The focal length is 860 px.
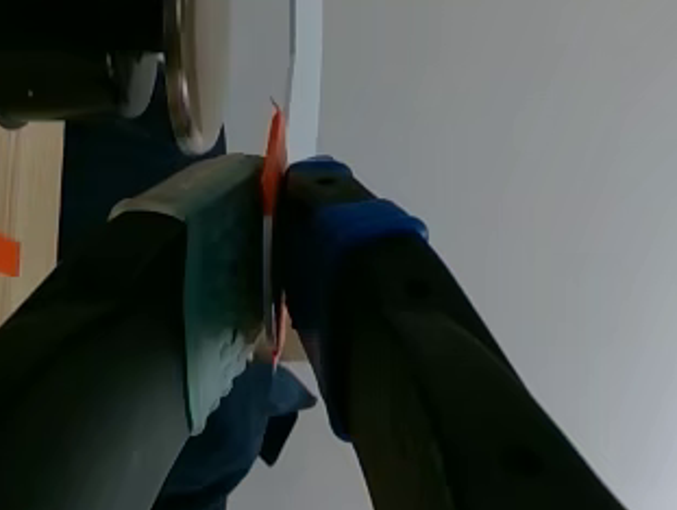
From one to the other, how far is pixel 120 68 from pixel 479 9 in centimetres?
91.3

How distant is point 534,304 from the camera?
1221 millimetres

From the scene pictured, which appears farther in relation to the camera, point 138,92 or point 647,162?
point 647,162

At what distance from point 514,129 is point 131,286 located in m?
1.03

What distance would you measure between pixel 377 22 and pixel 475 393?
978 mm

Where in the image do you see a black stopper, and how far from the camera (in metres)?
(57, 20), 0.142 metres

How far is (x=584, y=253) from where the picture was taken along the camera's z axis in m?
1.17

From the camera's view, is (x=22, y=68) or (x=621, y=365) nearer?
(x=22, y=68)

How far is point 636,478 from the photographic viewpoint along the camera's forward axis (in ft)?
4.66

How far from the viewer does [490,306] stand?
4.012ft

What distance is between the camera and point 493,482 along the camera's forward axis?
2.60 inches

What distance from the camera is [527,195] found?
1.12m

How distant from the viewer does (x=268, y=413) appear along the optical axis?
0.68 m

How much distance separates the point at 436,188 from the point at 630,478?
0.64 metres

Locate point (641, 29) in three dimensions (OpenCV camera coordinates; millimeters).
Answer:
(368, -274, 1006)

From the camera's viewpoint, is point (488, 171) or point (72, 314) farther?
point (488, 171)

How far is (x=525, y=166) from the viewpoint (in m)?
1.10

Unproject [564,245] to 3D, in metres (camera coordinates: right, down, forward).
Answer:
(0.309, -0.014, 1.165)
